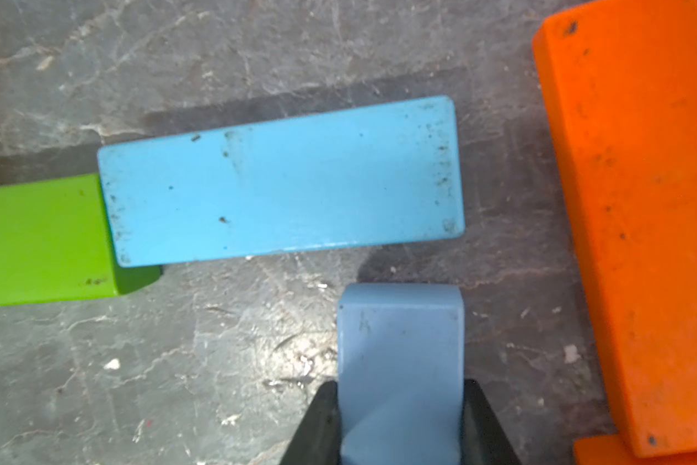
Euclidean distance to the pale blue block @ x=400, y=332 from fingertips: 2.5 cm.
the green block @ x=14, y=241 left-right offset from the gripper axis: 10.3 cm left.
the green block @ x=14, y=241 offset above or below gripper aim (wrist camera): 3.6 cm up.
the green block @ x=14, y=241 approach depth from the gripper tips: 1.9 cm.
